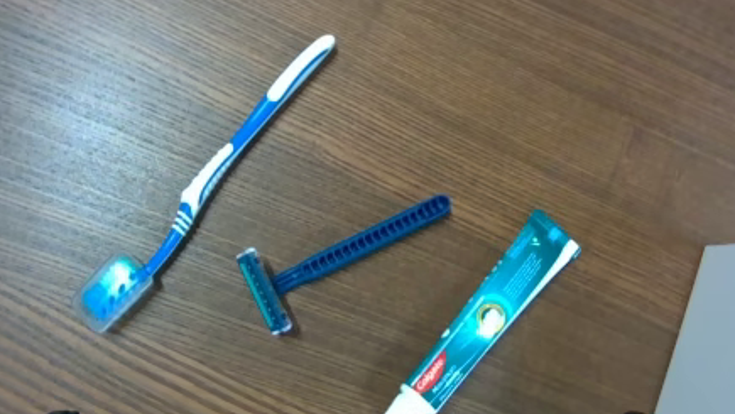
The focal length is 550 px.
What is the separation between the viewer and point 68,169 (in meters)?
0.269

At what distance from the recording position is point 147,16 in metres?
0.288

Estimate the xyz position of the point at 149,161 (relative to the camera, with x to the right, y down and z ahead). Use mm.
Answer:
(-111, -23, 277)

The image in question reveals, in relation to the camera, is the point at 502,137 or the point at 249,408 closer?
the point at 249,408

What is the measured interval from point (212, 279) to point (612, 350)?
223 millimetres

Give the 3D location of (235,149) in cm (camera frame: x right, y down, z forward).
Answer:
(-6.7, -2.9, 27.8)

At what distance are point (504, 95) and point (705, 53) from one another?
135mm

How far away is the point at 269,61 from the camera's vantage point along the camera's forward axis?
0.296 meters

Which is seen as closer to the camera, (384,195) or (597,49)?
(384,195)

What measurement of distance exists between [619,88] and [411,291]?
0.174 meters

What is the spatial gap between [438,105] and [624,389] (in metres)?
0.190

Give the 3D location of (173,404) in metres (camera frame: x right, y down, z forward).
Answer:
(-0.096, 0.098, 0.262)

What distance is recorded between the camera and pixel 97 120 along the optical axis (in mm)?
276

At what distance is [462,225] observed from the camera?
302 millimetres

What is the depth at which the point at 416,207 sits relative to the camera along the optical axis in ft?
0.946

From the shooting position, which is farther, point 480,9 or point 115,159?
point 480,9

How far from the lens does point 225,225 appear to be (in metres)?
0.279

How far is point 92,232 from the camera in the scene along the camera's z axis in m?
0.267

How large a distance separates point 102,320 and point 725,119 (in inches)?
14.57

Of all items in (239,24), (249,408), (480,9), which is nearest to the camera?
(249,408)

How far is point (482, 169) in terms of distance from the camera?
30.8 cm

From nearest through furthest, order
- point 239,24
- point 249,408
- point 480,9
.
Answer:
point 249,408, point 239,24, point 480,9

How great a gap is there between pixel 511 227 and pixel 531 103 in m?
0.072
